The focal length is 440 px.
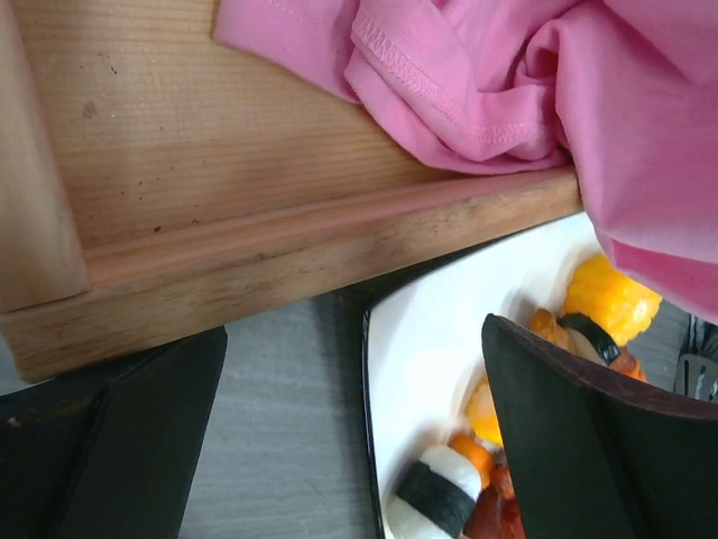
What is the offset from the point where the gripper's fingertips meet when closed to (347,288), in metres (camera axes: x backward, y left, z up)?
(-0.037, 0.003, 0.010)

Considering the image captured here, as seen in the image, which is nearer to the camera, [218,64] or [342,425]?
[218,64]

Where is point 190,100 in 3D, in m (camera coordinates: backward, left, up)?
(-0.127, 0.049, 0.050)

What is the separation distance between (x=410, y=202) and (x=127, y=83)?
3.41 inches

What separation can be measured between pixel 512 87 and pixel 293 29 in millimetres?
94

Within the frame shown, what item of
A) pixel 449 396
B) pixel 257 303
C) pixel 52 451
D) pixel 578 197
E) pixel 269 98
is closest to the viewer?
pixel 52 451

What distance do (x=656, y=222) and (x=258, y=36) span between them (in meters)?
0.152

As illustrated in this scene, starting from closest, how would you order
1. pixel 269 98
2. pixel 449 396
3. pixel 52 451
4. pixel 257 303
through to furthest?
1. pixel 52 451
2. pixel 257 303
3. pixel 269 98
4. pixel 449 396

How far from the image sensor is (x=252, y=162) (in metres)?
0.141

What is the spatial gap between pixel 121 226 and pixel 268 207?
4.5 centimetres

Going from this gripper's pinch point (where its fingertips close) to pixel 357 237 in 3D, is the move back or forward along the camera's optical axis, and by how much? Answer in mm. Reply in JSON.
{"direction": "back", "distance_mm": 29}

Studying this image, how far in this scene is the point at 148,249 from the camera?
0.111 meters

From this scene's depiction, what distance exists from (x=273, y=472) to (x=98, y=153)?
140 millimetres

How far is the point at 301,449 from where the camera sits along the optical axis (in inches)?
7.56

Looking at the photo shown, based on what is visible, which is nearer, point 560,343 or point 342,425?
point 342,425

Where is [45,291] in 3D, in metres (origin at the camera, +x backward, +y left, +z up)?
(-0.083, 0.060, -0.004)

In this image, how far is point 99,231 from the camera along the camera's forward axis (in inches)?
4.76

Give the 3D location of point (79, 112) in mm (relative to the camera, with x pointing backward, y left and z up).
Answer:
(-113, 72, 41)

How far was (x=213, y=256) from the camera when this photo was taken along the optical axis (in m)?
0.101

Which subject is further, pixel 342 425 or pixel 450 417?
pixel 450 417

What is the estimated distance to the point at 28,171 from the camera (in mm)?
79

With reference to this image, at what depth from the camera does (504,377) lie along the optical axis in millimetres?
128

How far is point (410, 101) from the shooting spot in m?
0.150

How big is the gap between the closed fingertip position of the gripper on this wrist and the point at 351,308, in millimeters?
41

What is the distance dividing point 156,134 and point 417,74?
0.271ft

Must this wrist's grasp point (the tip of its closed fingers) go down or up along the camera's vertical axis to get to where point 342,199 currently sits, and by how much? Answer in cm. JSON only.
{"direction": "up", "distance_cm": 4.3}

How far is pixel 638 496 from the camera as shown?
6.8 cm
